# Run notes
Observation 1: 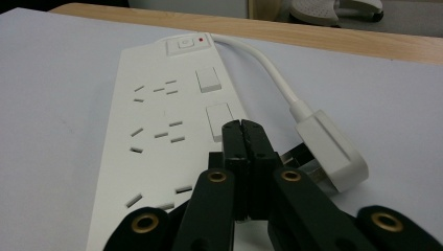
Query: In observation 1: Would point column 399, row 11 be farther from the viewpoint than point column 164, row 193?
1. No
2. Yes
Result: 2
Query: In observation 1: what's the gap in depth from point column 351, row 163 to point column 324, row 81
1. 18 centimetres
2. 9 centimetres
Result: 2
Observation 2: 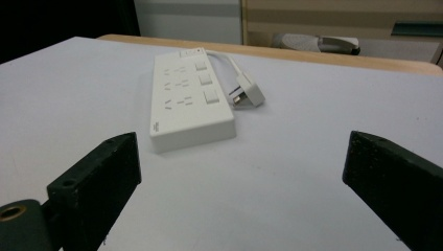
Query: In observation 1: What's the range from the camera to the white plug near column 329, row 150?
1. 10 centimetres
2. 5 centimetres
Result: 1
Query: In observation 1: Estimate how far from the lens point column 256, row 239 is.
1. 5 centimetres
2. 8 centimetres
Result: 2
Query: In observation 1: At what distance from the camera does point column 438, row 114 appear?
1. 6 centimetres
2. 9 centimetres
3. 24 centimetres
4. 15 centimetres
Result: 4
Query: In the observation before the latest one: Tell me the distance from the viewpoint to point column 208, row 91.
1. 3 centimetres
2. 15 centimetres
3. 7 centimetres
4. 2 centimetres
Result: 2
